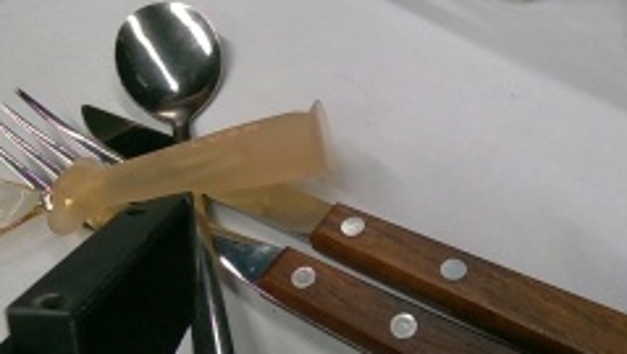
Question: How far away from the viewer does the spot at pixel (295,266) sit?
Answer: Its depth is about 136 mm.

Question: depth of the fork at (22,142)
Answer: Close to 199 mm.

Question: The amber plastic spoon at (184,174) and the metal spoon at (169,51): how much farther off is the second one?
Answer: 49 mm behind.

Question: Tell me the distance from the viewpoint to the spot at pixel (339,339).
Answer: 129 mm or so.

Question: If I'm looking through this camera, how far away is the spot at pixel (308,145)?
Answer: Its depth is about 147 mm.

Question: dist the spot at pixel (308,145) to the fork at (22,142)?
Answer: About 110 mm.

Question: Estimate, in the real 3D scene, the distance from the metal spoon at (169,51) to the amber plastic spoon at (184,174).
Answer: Just about 67 mm.

